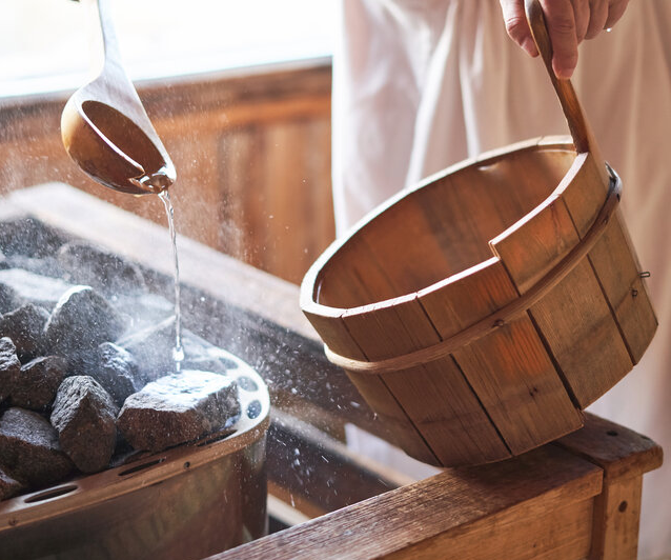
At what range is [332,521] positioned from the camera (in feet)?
2.41

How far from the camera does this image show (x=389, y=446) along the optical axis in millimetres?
1170

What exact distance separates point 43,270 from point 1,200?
131 mm

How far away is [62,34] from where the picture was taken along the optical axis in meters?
2.07

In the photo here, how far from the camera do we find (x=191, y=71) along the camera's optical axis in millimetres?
1979

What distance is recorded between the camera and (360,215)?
54.4 inches

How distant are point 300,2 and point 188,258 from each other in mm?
1496

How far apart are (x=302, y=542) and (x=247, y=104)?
5.06 feet

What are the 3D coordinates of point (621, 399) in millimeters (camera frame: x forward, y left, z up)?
(1349, -434, -181)

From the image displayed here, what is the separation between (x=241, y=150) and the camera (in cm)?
155

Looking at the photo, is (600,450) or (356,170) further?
(356,170)

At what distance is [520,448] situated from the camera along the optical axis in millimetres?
733

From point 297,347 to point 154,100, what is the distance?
0.37 meters

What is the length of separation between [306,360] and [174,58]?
4.55 ft

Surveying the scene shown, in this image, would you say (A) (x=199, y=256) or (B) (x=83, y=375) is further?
(A) (x=199, y=256)

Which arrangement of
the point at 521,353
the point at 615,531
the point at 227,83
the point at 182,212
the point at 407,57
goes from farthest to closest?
the point at 227,83
the point at 407,57
the point at 182,212
the point at 615,531
the point at 521,353

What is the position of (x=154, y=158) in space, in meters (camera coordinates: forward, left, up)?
(0.95, 0.19, 0.13)

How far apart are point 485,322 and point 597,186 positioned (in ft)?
0.50

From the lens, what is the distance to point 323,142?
7.63ft

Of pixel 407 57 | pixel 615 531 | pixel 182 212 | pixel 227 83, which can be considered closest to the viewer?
pixel 615 531

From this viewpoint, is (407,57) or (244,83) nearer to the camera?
(407,57)

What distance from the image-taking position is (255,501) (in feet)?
2.76

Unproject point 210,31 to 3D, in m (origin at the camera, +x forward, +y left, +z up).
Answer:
(2.31, 0.32, 0.64)
